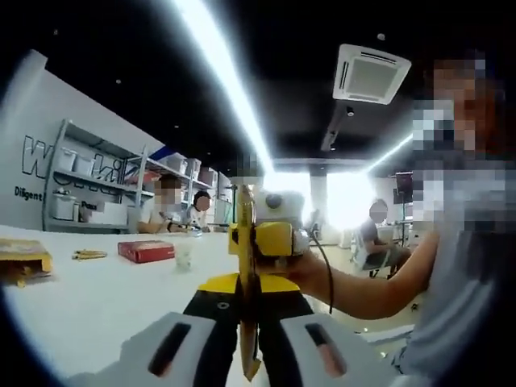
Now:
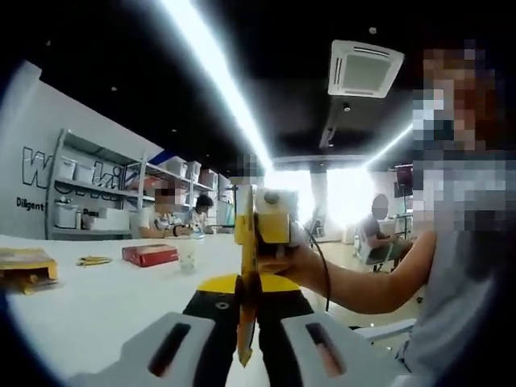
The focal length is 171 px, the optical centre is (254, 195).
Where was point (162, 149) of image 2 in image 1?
[163, 145]
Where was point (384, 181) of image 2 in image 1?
[384, 187]
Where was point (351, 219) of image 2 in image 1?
[350, 224]
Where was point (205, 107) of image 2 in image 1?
[209, 105]
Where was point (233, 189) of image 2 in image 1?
[232, 188]
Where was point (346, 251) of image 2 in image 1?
[342, 256]
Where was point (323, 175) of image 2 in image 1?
[323, 178]
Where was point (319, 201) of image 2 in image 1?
[318, 204]
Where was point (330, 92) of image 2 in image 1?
[334, 96]
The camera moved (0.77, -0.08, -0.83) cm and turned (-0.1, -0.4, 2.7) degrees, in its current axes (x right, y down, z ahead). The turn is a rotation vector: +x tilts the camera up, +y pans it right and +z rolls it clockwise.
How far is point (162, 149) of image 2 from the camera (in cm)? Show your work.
Same point in image 1: (163, 145)
Lens distortion: too large to triangulate
Estimated depth: about 377.2 cm
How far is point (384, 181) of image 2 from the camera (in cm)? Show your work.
Same point in image 1: (384, 187)
Lens distortion: too large to triangulate
Estimated depth: about 438.6 cm
